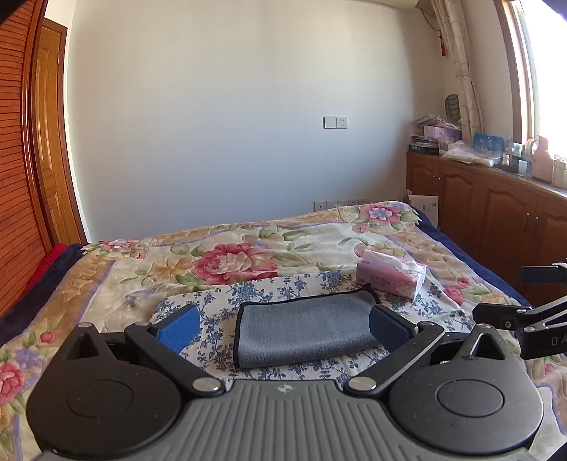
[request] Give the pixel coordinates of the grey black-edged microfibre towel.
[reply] (304, 328)
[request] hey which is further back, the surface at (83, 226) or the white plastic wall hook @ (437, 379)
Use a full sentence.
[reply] This image doesn't seem to have a white plastic wall hook in it.
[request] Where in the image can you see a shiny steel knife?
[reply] I don't see the shiny steel knife anywhere in the frame.
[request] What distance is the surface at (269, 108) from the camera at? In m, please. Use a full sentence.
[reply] The surface at (269, 108) is at a depth of 1.52 m.
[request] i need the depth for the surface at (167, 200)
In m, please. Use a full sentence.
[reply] The distance between the lens and the surface at (167, 200) is 1.64 m.
